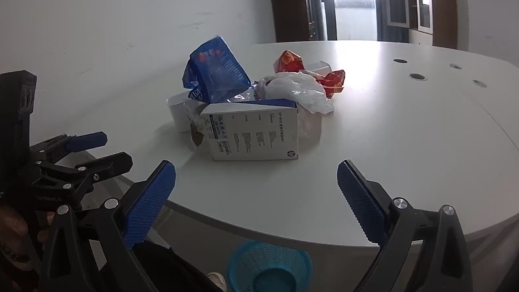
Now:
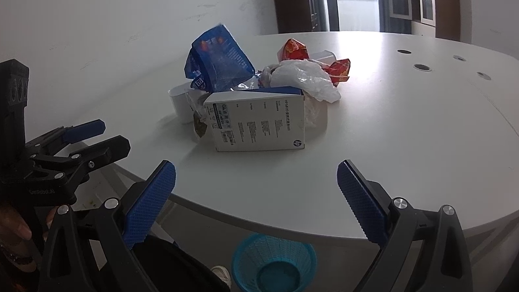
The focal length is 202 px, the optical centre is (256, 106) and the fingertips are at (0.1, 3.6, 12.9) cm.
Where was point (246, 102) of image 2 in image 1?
[241, 114]
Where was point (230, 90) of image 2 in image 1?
[227, 101]
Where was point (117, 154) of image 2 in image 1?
[121, 168]
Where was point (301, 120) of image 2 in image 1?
[294, 132]
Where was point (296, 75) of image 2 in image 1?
[290, 88]
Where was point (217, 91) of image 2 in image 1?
[214, 102]
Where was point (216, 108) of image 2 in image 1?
[213, 119]
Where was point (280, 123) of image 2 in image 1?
[274, 134]
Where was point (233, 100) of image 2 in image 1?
[229, 111]
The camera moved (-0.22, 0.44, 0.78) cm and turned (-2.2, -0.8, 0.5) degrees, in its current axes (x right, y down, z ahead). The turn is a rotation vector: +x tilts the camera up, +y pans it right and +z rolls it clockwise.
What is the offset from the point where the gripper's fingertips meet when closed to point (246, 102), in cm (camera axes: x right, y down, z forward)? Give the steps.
Match in image 1: (241, 114)
Lens distortion: small
With the camera's turn undone = (241, 114) rotated by (2.2, 0.8, -0.5) degrees = (244, 106)
Shift in y = 106 - 102 = 4 px, too small to triangulate
Estimated depth: about 22.3 cm
Right of the camera = (x - centre x) * depth / focal length = (246 - 256) * 22.3 / 202 = -1.1 cm
Down from the camera = (y - centre y) * depth / focal length = (102 - 106) * 22.3 / 202 = -0.4 cm
From the fingertips = (right, down, depth) - fingertips = (-1.1, -0.4, 22.3) - (0.1, 3.6, 12.9) = (-1.2, -4.0, 9.4) cm
Between the fingers? no
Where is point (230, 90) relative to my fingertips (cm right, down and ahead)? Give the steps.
Match in image 1: (227, 101)
Lens distortion: small
With the camera's turn undone = (227, 101) rotated by (2.2, 0.8, -0.5) degrees = (230, 93)
Shift in y = 93 - 90 = 3 px, too small to triangulate
Estimated depth: about 25.6 cm
Right of the camera = (x - centre x) * depth / focal length = (230 - 256) * 25.6 / 202 = -3.3 cm
Down from the camera = (y - centre y) * depth / focal length = (90 - 106) * 25.6 / 202 = -2.0 cm
From the fingertips = (right, down, depth) - fingertips = (-3.3, -2.0, 25.6) - (0.1, 3.6, 12.9) = (-3.4, -5.6, 12.7) cm
Between the fingers? no
